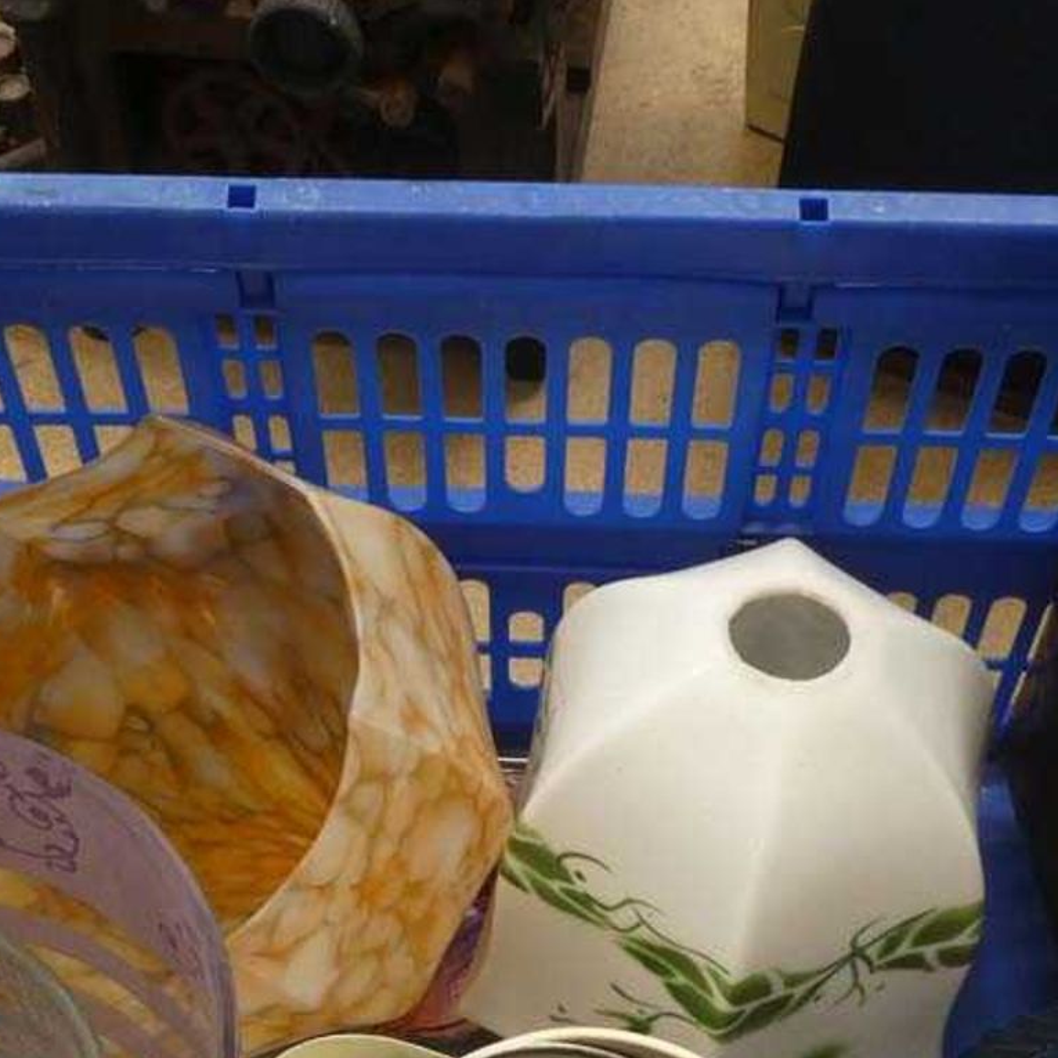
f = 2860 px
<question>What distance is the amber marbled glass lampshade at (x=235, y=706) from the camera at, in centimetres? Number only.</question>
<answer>89.3</answer>
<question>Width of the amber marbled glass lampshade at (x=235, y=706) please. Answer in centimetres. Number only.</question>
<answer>18.2</answer>
